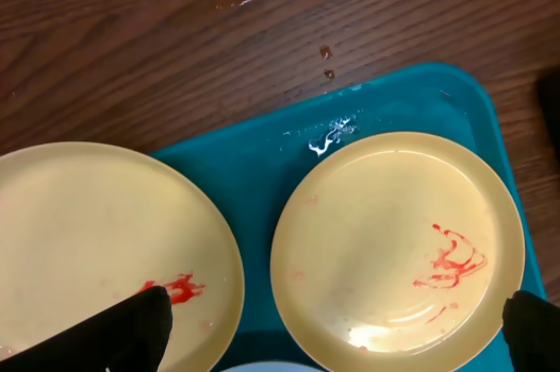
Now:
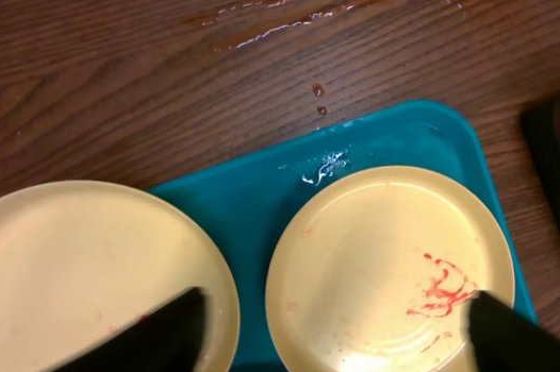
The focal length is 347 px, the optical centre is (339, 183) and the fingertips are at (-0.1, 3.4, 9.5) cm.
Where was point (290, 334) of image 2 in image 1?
[296, 303]
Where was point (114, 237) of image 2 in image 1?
[116, 202]
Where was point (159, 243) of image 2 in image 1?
[161, 209]
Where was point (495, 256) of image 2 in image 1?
[506, 228]
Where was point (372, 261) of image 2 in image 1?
[379, 231]
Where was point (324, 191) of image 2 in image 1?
[330, 158]
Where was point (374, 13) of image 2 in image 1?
out of view
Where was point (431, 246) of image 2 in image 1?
[440, 216]
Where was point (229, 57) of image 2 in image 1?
[232, 16]
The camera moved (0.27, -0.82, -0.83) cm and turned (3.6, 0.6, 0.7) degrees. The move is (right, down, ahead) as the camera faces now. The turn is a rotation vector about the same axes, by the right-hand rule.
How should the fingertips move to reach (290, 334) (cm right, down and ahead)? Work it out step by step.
Same point in image 1: (296, 303)
Lens distortion: small
Without the rotation = (296, 303) rotated by (-3.6, -0.6, -0.7) degrees = (293, 329)
Parallax in y = 329 - 334 = -5 px, too small to triangulate
Estimated depth ≈ 25.8 cm
Right of the camera = (x - centre x) * depth / focal length = (290 - 339) * 25.8 / 347 = -3.6 cm
Down from the camera = (y - centre y) * depth / focal length = (334 - 183) * 25.8 / 347 = 11.2 cm
From the fingertips = (right, down, depth) - fingertips = (-3.6, 11.2, 25.8) - (-0.1, 3.4, 9.5) = (-3.5, 7.8, 16.3) cm
Between the fingers? no
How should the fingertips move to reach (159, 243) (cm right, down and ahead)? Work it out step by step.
Same point in image 1: (161, 209)
Lens distortion: small
Without the rotation = (161, 209) rotated by (-3.6, -0.6, -0.7) degrees = (156, 233)
Parallax in y = 233 - 243 = -10 px
Pixels from centre = 233 - 183 = 50 px
Depth = (focal length * move down - pixels from centre * move ahead) / parallax = (347 * (-0.82) - 50 * (-0.83)) / (-10) = (-284.54 - (-41.5)) / (-10) = -243.04 / (-10) = 24.3 cm
Right of the camera ≈ -12.7 cm
Down from the camera ≈ 4.3 cm
From the fingertips = (right, down, depth) - fingertips = (-12.7, 4.3, 24.3) - (-0.1, 3.4, 9.5) = (-12.6, 0.9, 14.8) cm
Between the fingers? no
